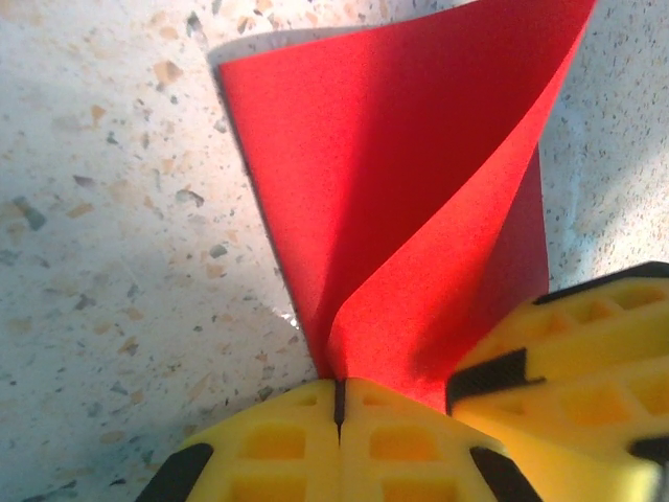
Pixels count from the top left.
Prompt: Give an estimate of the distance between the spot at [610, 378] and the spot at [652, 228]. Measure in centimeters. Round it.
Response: 17

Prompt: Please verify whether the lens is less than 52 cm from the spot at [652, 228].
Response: yes

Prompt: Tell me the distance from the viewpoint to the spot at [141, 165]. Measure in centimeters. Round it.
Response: 6

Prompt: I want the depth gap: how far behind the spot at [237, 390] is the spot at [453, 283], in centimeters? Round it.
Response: 3

